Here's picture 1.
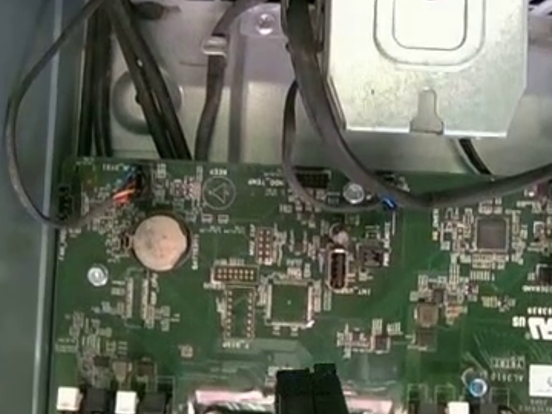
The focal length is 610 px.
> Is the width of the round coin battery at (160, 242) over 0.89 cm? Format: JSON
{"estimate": true}
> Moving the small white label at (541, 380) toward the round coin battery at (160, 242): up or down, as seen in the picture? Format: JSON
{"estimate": "up"}
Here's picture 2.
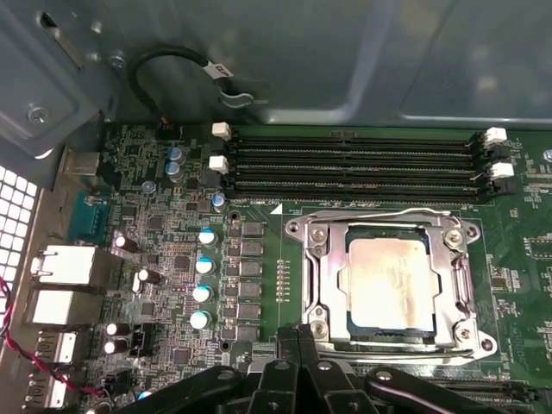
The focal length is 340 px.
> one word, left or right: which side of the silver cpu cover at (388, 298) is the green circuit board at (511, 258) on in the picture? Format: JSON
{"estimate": "right"}
